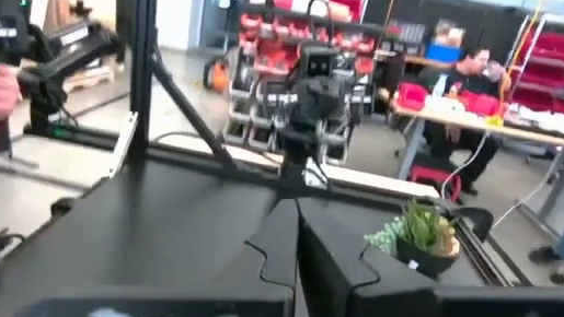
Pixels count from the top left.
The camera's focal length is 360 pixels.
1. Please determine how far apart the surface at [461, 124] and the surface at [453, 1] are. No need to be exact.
It comes to 2.1 m.
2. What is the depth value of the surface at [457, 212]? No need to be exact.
Looks like 0.8 m.
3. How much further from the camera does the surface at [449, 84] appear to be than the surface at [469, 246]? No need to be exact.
1.8 m behind.
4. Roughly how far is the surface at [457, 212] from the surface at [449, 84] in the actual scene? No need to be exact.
~2.0 m
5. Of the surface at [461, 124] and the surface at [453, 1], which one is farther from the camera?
The surface at [453, 1].
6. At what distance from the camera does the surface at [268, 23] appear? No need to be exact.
2.2 m or so.
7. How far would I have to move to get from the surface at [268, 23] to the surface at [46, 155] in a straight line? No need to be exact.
I'd say 1.8 m.
